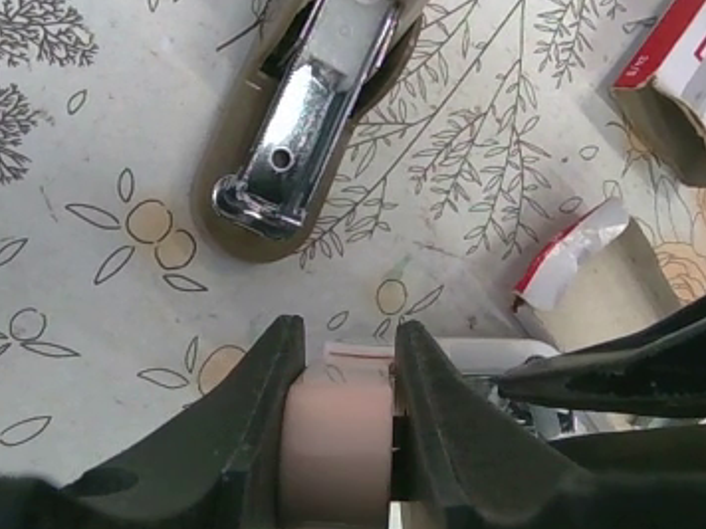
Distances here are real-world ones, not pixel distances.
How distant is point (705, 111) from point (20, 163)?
0.546ft

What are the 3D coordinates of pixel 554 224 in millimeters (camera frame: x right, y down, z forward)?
(53, -11, 201)

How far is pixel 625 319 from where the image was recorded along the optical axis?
20.8 centimetres

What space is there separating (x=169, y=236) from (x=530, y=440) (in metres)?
0.099

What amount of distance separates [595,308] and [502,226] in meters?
0.035

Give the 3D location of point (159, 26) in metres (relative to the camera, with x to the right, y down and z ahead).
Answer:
(-0.041, -0.051, 0.162)

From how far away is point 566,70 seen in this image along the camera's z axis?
202 millimetres

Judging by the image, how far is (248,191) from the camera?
157 millimetres

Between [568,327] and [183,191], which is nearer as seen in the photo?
[183,191]

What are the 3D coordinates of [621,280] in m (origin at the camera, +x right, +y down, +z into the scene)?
(0.073, 0.004, 0.207)

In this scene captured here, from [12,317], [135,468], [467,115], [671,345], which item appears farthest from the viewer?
[467,115]

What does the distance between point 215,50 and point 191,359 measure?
67 mm

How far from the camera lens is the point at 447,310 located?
7.47 inches

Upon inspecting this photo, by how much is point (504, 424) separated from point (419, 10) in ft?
0.308

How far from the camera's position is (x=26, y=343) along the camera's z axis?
0.154m

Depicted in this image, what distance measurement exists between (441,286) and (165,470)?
0.119m

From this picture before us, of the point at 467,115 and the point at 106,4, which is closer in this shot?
the point at 106,4

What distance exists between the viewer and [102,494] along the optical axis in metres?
0.069

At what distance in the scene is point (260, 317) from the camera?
0.172 meters

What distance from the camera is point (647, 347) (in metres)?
0.118

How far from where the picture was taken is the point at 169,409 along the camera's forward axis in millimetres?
165

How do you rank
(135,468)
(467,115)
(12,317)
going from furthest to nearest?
1. (467,115)
2. (12,317)
3. (135,468)

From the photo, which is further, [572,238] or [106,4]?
[572,238]
